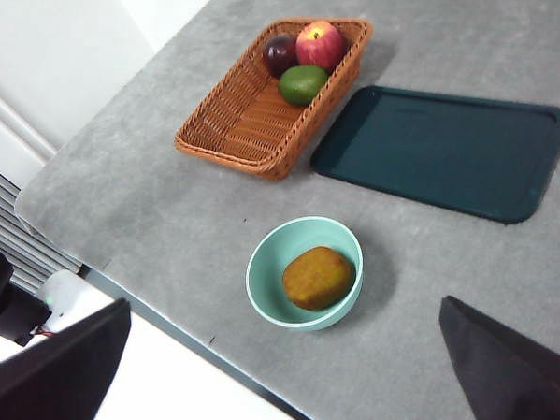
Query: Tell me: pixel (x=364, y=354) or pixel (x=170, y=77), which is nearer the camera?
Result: Pixel (x=364, y=354).
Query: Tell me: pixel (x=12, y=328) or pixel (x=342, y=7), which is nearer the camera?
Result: Pixel (x=12, y=328).
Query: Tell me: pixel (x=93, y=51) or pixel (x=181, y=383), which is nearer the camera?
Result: Pixel (x=181, y=383).
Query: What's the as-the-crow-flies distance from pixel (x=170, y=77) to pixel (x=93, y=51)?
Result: 80.2 cm.
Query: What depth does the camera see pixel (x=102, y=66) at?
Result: 149.7 cm.
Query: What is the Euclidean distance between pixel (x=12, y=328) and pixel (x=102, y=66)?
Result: 119.9 cm.
